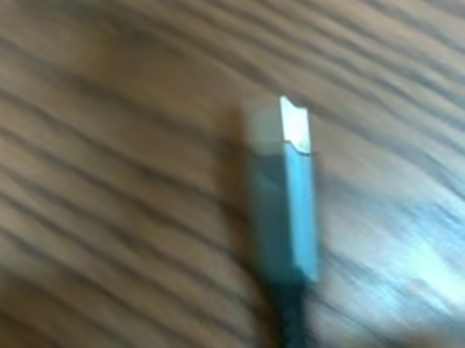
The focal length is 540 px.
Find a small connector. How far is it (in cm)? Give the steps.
Pixel: (277, 120)
Opposite edges: (276, 99), (288, 283)
Span in the image = √((288 − 276)² + (283 − 99)²) = 184 px
Actual span ≈ 3.5 cm
Distance from the camera = focal length × actual span / span in the image = 540 × 3.5 / 184 = 10.3 cm
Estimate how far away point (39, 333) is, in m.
0.109
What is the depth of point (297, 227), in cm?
10.0
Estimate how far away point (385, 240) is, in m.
0.102
